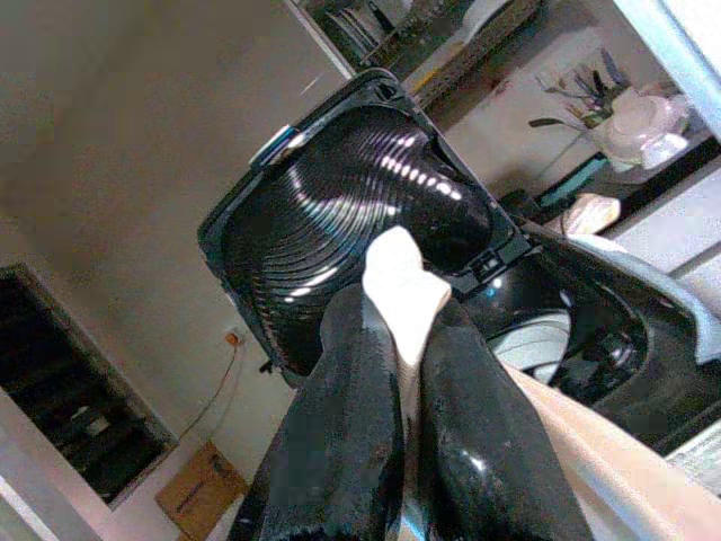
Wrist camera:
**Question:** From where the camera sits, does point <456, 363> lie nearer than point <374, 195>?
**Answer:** yes

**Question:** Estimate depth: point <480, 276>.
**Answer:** about 74.3 centimeters

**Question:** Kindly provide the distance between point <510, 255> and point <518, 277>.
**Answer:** about 3.9 centimeters

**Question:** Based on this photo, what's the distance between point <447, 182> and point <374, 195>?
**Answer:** about 12.9 centimeters

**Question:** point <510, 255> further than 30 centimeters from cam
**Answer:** yes

